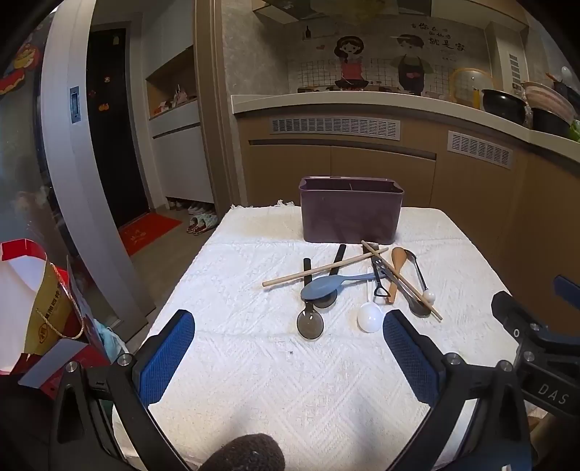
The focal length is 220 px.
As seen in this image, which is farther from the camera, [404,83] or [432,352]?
[404,83]

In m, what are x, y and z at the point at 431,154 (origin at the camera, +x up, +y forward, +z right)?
(0.352, 0.673, 0.545)

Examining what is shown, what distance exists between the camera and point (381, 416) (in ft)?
0.517

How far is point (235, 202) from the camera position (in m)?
1.193

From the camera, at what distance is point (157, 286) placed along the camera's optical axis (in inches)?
43.73

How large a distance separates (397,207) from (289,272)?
22.5cm

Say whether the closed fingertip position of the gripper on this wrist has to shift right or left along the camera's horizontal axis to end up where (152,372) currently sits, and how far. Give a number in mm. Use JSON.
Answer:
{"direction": "left", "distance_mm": 51}

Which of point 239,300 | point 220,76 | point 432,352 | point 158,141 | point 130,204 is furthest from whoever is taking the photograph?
point 130,204

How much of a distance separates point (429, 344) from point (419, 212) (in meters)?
0.541

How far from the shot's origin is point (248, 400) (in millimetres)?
188

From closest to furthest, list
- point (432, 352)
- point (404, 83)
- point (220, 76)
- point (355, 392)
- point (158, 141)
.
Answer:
point (432, 352) < point (355, 392) < point (220, 76) < point (404, 83) < point (158, 141)

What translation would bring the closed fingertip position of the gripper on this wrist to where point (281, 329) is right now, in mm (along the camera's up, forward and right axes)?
(-69, 136, -9)

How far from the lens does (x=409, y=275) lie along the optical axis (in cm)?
33.0

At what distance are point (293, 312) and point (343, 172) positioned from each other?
777 mm

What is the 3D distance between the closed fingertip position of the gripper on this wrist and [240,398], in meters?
0.145

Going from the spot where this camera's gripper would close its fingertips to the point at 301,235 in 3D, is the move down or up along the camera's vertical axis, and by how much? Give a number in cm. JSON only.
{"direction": "up", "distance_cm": 5.8}

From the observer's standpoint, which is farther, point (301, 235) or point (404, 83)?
point (404, 83)

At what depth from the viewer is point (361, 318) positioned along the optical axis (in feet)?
0.869

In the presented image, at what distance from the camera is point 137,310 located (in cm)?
80.4

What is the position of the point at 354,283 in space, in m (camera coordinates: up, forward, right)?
(-0.057, 0.327, 0.100)

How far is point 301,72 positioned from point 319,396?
1.710 meters

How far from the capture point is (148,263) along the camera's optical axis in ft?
4.250

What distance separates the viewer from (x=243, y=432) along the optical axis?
156 millimetres

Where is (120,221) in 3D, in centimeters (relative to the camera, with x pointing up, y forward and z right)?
(25.9, 182.0, -173.5)

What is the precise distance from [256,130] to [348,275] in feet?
3.124

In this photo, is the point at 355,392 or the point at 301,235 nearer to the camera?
the point at 355,392

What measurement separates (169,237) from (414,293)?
1711 millimetres
